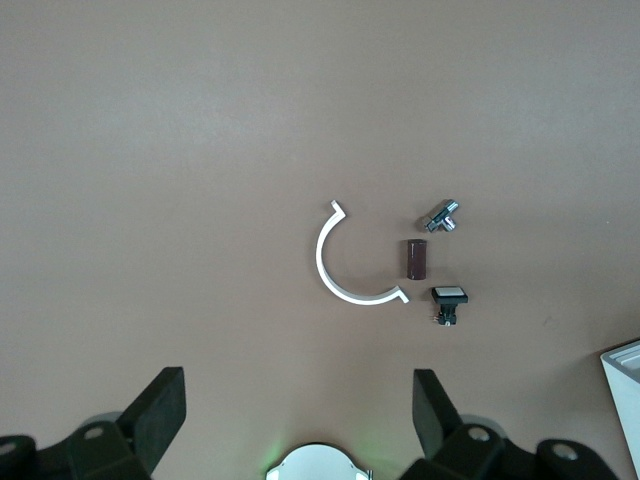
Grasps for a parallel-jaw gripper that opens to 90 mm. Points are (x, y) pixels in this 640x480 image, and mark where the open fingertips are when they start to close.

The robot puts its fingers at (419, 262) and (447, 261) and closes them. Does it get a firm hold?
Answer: No

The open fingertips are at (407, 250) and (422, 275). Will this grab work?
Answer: No

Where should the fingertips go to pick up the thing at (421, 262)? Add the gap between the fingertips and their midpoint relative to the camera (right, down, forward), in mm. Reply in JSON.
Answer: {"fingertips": [[401, 258], [429, 258]], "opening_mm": 45, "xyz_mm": [148, 22, 626]}

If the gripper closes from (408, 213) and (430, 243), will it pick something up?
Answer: No

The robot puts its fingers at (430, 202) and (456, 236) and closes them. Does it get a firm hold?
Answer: Yes

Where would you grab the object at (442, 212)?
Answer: [[432, 205], [455, 233]]

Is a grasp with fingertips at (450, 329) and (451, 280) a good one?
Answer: Yes

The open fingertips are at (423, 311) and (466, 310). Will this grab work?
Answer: Yes

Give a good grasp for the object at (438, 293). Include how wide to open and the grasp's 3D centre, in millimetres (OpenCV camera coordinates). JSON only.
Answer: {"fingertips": [[440, 328], [449, 280]], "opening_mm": 85, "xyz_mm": [202, 101, 640]}

